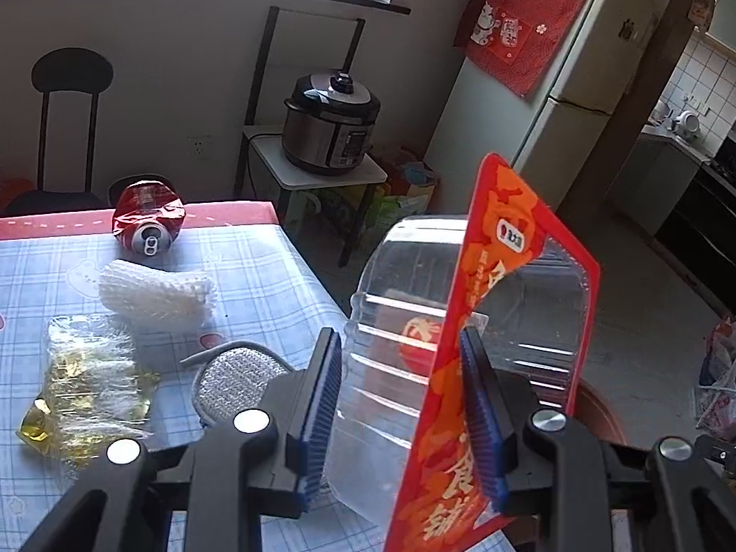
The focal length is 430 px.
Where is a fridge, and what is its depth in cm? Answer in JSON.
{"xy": [543, 133], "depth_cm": 142.0}
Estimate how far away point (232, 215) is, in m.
0.579
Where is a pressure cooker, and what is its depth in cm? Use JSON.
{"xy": [330, 111], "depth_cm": 116.0}
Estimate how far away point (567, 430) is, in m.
0.071
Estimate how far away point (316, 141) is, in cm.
121.9
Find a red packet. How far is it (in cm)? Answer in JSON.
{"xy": [442, 514], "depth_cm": 10.7}
